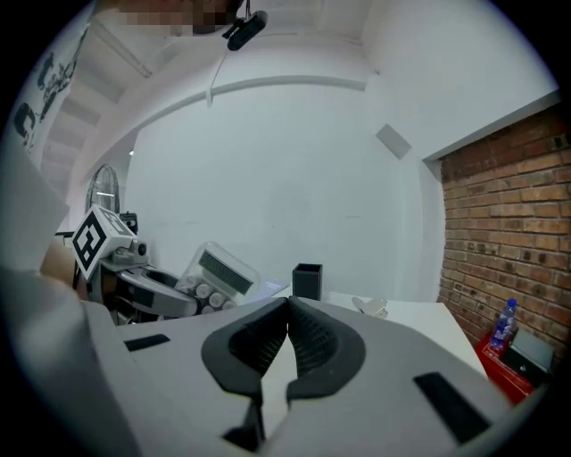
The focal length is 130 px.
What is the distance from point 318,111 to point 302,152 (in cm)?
39.0

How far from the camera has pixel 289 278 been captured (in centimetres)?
79.2

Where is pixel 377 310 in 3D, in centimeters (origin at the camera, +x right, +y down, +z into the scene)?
(27.0, 24.6, 32.0)

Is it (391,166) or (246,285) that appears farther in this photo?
(391,166)

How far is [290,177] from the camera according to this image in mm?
800

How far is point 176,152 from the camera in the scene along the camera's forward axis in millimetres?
851

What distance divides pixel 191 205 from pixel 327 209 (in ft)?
3.057

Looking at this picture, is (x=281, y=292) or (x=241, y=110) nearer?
(x=281, y=292)

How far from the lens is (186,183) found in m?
0.843

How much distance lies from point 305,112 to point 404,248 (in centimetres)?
118.7

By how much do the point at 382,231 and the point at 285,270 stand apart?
2.195 feet

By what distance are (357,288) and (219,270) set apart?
35.17 inches

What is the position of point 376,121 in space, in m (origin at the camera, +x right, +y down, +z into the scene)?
(0.675, -0.796, 0.743)

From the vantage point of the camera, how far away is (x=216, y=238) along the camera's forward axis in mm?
828

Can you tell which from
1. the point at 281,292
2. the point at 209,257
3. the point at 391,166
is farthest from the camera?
the point at 391,166

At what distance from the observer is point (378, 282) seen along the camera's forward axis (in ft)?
2.516

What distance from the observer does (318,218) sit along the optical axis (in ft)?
2.596

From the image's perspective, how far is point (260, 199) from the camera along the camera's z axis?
81.0 cm

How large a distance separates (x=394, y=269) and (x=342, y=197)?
618mm

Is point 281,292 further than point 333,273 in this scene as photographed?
No

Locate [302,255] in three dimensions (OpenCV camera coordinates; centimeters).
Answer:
(9.0, 16.8, 79.6)

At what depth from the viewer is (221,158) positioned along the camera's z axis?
0.826 m

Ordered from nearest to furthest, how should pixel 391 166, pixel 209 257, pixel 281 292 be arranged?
1. pixel 209 257
2. pixel 281 292
3. pixel 391 166
